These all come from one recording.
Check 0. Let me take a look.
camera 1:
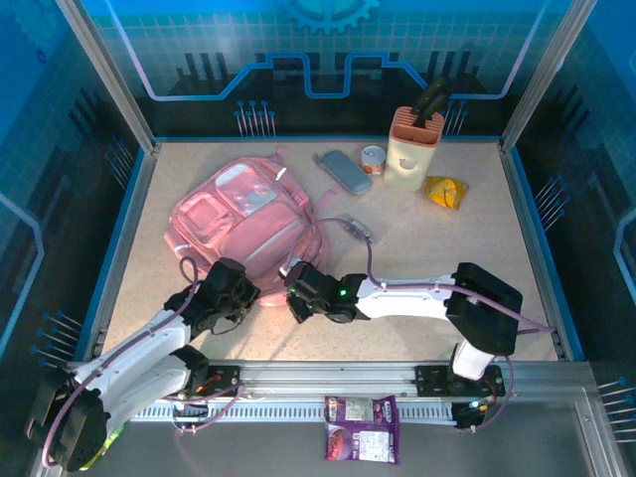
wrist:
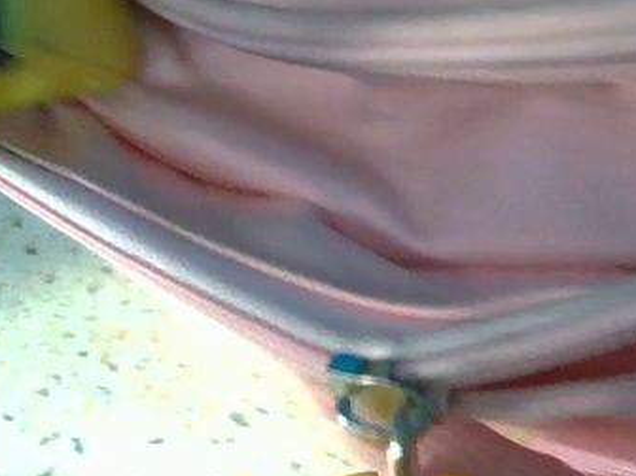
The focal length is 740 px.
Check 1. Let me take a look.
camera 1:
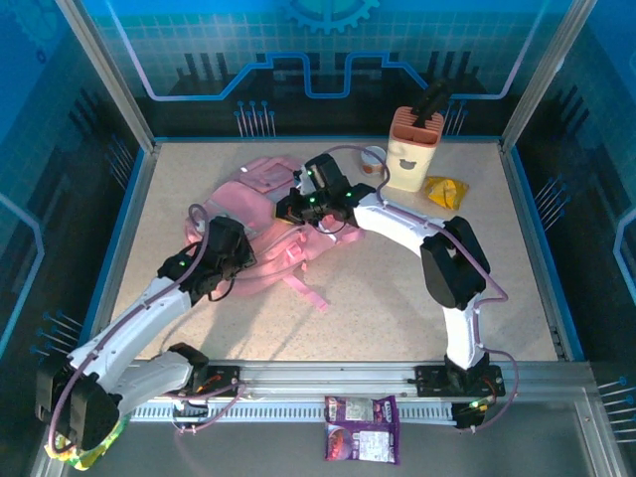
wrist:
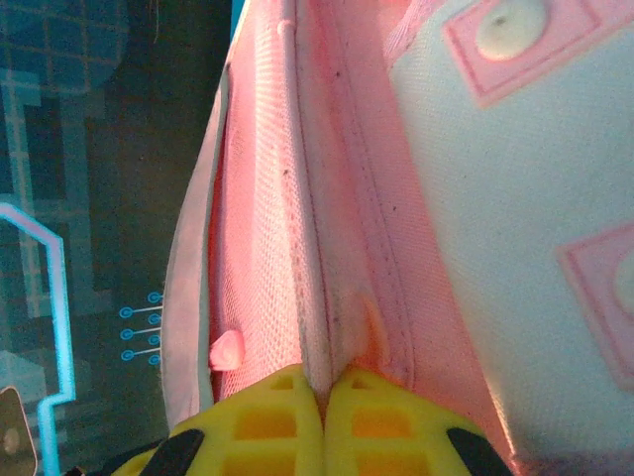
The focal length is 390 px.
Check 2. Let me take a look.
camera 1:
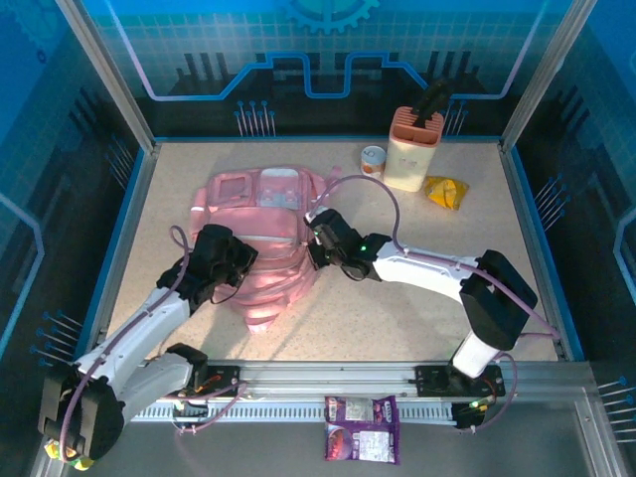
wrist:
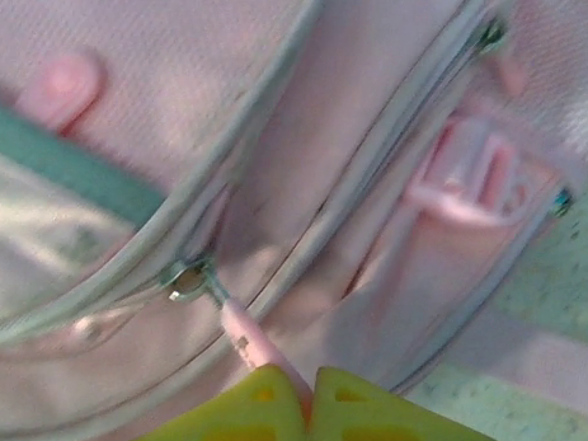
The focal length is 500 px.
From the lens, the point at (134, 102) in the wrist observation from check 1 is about 0.483 metres away.
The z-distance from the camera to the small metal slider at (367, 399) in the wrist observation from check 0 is 0.095 metres.
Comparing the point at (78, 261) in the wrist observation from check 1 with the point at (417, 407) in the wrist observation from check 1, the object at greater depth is the point at (78, 261) in the wrist observation from check 1.
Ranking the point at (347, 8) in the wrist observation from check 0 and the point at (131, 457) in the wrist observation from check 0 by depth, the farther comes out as the point at (131, 457) in the wrist observation from check 0.
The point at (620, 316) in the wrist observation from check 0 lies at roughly 0.096 metres from the camera.
